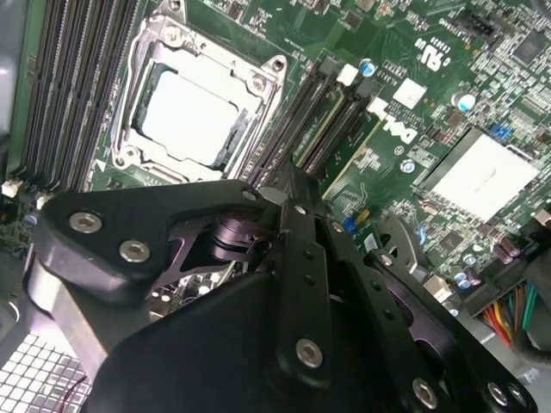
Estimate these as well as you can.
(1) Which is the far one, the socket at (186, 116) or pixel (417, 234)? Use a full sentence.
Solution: When the socket at (186, 116) and pixel (417, 234) are compared by camera distance, the farther is pixel (417, 234).
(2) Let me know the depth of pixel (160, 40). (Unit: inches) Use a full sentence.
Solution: Relative to the camera, pixel (160, 40) sits at a depth of 6.5 inches.
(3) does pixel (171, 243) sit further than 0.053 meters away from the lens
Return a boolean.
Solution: true
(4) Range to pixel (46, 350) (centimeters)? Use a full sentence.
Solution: Looking through the camera, pixel (46, 350) is about 21.4 centimeters away.
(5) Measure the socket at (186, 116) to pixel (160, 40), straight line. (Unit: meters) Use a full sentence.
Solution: The Euclidean distance from the socket at (186, 116) to pixel (160, 40) measures 0.038 meters.
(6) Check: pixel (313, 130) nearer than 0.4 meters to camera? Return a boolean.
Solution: true
